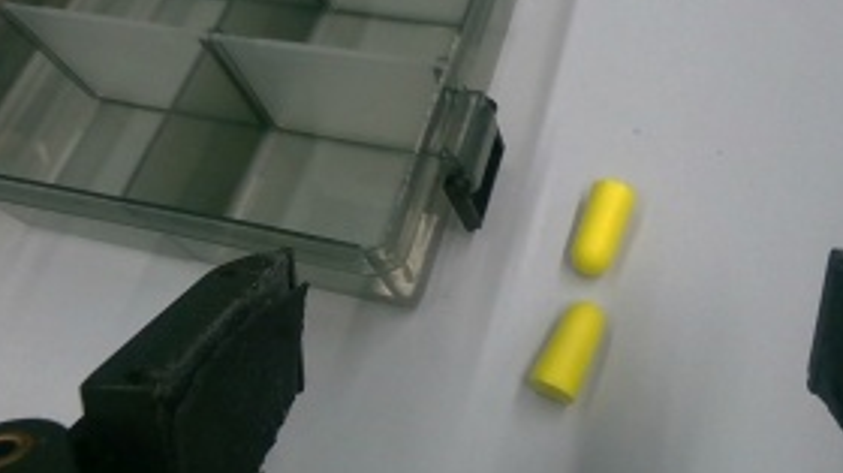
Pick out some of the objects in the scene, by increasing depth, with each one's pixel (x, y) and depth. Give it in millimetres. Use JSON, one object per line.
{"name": "yellow foam earplug", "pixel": [564, 366], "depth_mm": 156}
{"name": "yellow foam earplug", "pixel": [603, 224], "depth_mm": 171}

